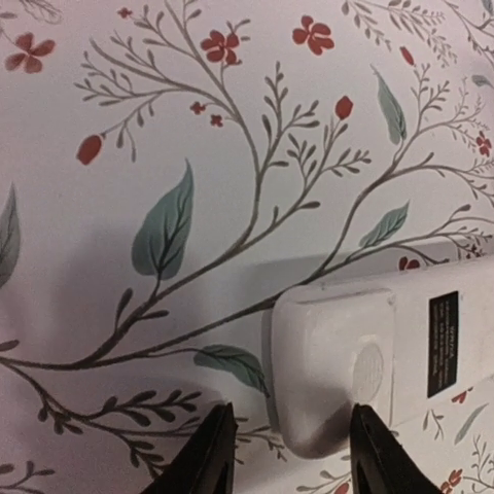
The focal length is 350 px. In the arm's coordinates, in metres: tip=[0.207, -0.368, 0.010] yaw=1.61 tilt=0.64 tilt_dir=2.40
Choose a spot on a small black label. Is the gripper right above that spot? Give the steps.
Small black label: pixel (444, 308)
Going straight down, the gripper lands at: (292, 423)
Offset right in the image ≈ 0.055 m
Offset up in the image ≈ 0.030 m
Image right, in the arm's axes = (cos(yaw), sin(yaw)) = (cos(1.61), sin(1.61)) = (-0.039, 0.999)
Image up, in the arm's axes = (-sin(yaw), cos(yaw)) = (-0.999, -0.039)
Move = offset right × image right + offset up × image up = 0.055 × (-0.039, 0.999) + 0.030 × (-0.999, -0.039) = (-0.032, 0.054) m
Goal = tip + move = (0.207, -0.368) + (-0.032, 0.054) = (0.175, -0.314) m
Length of the move = √((-0.032)² + 0.054²) = 0.063 m
Lined up (within 0.02 m)? 0.063 ≥ 0.02, so no
